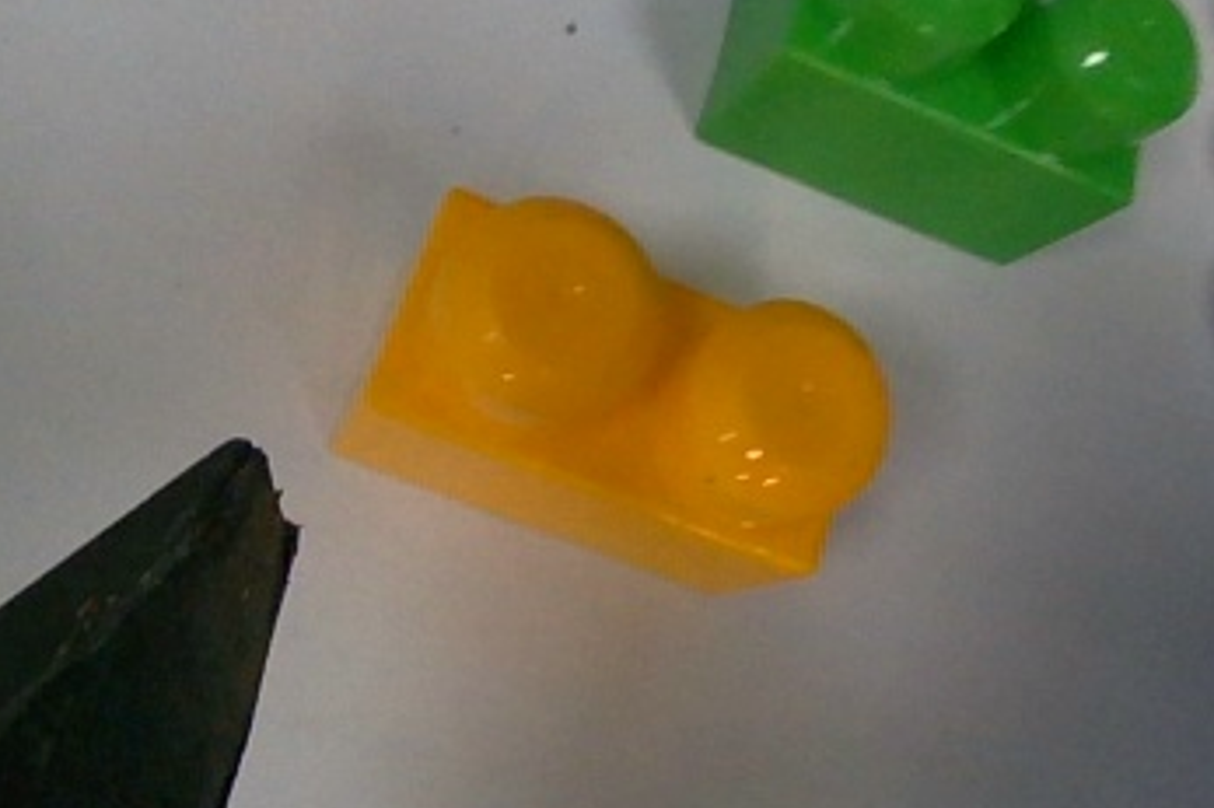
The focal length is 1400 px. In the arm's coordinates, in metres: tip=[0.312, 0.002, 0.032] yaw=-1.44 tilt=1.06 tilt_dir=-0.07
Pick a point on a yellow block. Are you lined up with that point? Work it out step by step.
Yellow block: pixel (631, 393)
Where the gripper would land if it went straight down: (484, 737)
Offset right in the image ≈ 0.002 m
Offset up in the image ≈ 0.033 m
Image right, in the arm's axes = (cos(yaw), sin(yaw)) = (cos(-1.44), sin(-1.44)) = (0.130, -0.991)
Image up, in the arm's axes = (-sin(yaw), cos(yaw)) = (0.991, 0.130)
Move = offset right × image right + offset up × image up = 0.002 × (0.130, -0.991) + 0.033 × (0.991, 0.130) = (0.033, 0.002) m
Goal = tip + move = (0.312, 0.002) + (0.033, 0.002) = (0.345, 0.004) m
Length of the move = √(0.033² + 0.002²) = 0.033 m
Lined up (within 0.02 m)? 0.033 ≥ 0.02, so no
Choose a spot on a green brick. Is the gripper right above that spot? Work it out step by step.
Green brick: pixel (946, 78)
Where the gripper would land if it went straight down: (484, 737)
Offset right in the image ≈ 0.050 m
Offset up in the image ≈ 0.092 m
Image right, in the arm's axes = (cos(yaw), sin(yaw)) = (cos(-1.44), sin(-1.44)) = (0.130, -0.991)
Image up, in the arm's axes = (-sin(yaw), cos(yaw)) = (0.991, 0.130)
Move = offset right × image right + offset up × image up = 0.050 × (0.130, -0.991) + 0.092 × (0.991, 0.130) = (0.098, -0.038) m
Goal = tip + move = (0.312, 0.002) + (0.098, -0.038) = (0.410, -0.036) m
Length of the move = √(0.098² + (-0.038)²) = 0.105 m
Lined up (within 0.02 m)? 0.105 ≥ 0.02, so no
